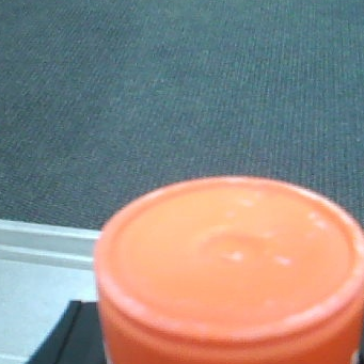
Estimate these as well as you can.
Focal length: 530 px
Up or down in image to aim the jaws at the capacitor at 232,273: up
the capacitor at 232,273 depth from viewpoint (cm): 7.8
